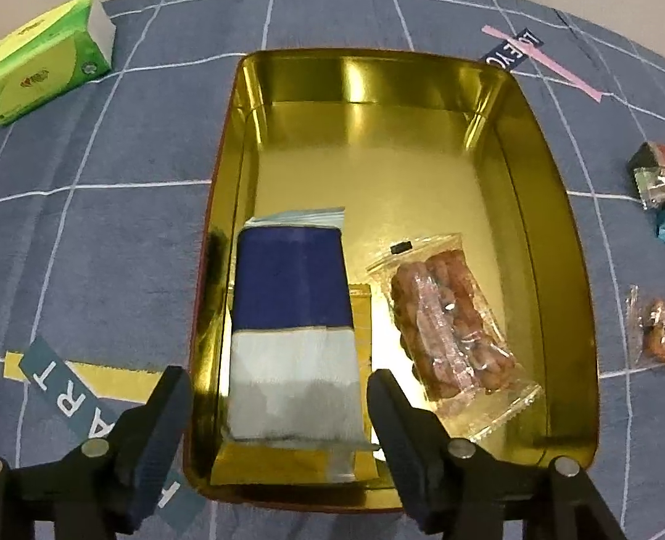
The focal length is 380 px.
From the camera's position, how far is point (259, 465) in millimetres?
143

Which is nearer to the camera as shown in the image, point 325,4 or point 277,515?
point 277,515

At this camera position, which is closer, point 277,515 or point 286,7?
point 277,515

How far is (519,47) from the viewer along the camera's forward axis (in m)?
0.29

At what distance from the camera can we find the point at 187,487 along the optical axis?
0.15 metres

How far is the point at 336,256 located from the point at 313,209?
4.1 cm

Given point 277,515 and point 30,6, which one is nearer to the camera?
point 277,515

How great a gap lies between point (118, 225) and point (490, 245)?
0.23m

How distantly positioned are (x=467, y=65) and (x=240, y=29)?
0.20 metres

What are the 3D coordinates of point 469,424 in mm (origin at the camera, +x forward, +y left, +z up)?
(161, -67, -72)

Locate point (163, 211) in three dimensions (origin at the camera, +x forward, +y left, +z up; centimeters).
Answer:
(21.1, 10.1, 3.6)

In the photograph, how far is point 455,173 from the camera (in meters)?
0.23

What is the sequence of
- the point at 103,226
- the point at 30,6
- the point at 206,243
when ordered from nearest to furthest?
the point at 206,243 < the point at 103,226 < the point at 30,6

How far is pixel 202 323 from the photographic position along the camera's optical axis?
144 mm

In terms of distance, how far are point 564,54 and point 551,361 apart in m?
0.33

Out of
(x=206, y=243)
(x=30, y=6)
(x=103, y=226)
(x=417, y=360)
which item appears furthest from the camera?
(x=30, y=6)

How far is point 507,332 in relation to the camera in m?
0.19

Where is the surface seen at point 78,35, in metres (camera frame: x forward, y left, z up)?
(0.213, 0.200, 0.197)

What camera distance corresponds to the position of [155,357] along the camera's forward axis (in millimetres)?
179

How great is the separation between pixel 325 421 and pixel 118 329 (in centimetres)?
12.7

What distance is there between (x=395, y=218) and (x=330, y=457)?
132mm

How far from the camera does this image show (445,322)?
17.2 cm

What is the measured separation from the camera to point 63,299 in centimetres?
18.6
